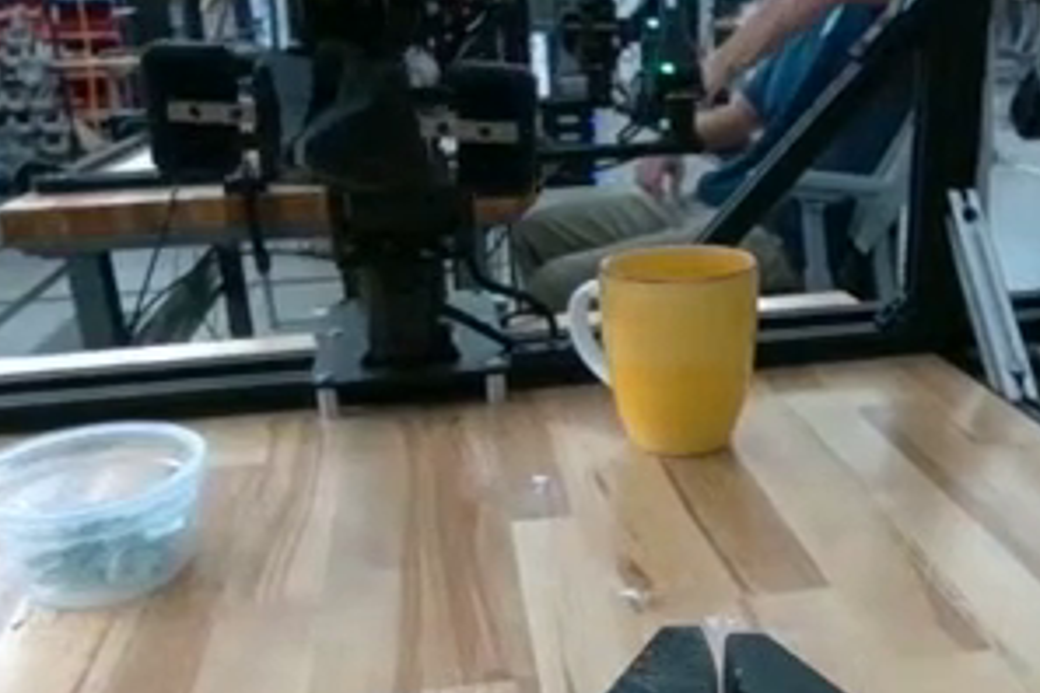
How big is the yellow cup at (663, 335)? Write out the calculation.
Actual size: about 11.3 cm
Edge pixels: (663, 250), (663, 453)
Size in the image = 453 - 250 = 203 px
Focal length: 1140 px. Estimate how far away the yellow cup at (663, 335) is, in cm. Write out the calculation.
Depth = focal length * actual size / size in the image = 1140 * 11.3 / 203 = 63.5 cm
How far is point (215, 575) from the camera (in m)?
0.52
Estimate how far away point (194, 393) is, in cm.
72.4
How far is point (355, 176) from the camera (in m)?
0.54
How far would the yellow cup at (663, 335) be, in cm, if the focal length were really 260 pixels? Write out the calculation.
Depth = focal length * actual size / size in the image = 260 * 11.3 / 203 = 14.5 cm
